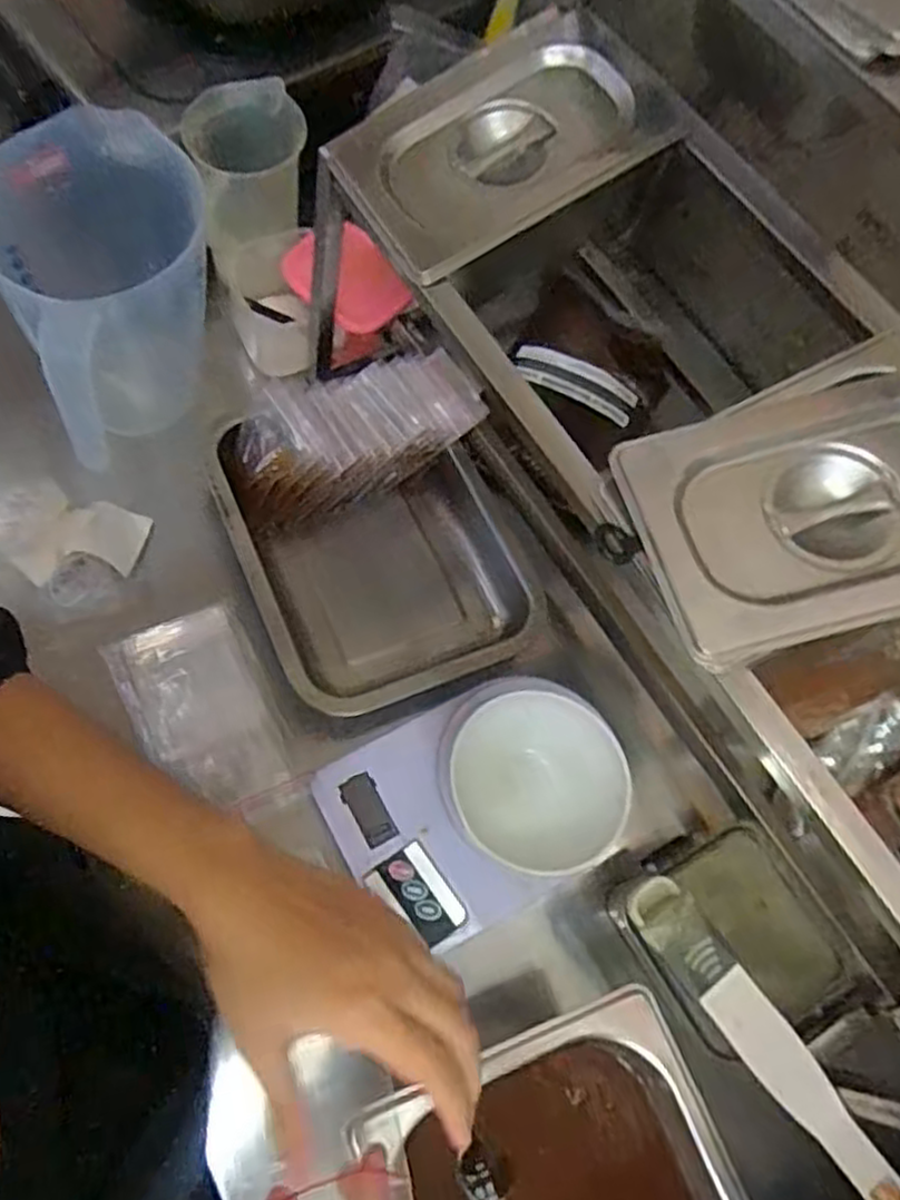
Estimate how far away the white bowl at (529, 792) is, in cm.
50.9
